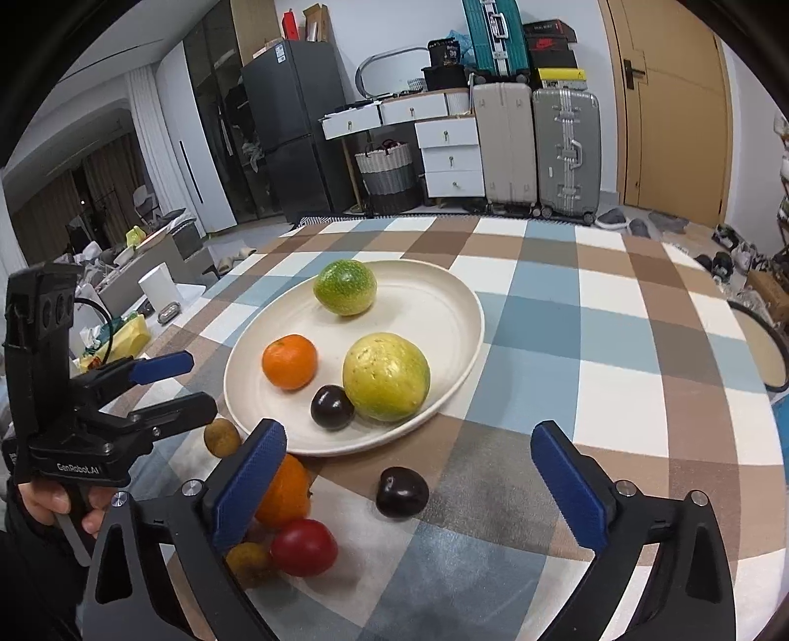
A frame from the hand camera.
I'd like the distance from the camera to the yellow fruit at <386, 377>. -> 0.162 m, roughly.
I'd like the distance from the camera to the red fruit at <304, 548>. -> 0.112 m, roughly.
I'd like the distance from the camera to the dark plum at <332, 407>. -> 0.180 m, roughly.
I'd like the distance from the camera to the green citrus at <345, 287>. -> 0.254 m, roughly.
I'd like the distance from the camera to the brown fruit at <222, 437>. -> 0.171 m, roughly.
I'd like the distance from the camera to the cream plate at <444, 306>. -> 0.261 m, roughly.
